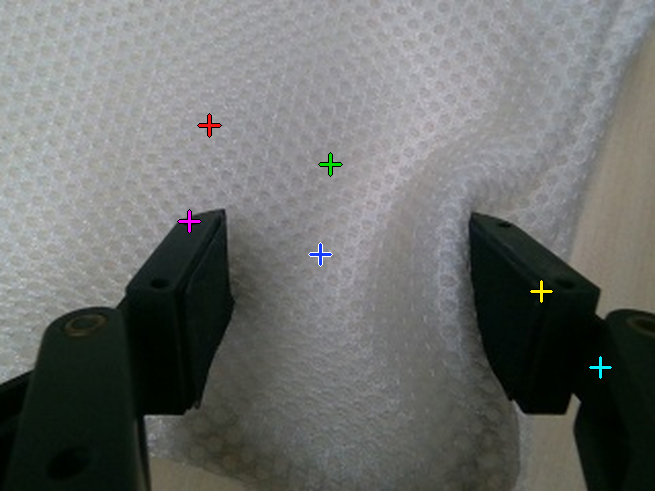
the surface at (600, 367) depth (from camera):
70 millimeters
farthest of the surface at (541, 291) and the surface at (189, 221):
the surface at (189, 221)
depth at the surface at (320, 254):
108 millimeters
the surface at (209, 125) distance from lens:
130 millimeters
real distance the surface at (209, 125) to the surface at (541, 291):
99 millimeters
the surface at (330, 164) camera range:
113 millimeters
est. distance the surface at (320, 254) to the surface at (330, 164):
24 millimeters
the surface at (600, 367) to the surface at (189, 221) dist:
80 millimeters
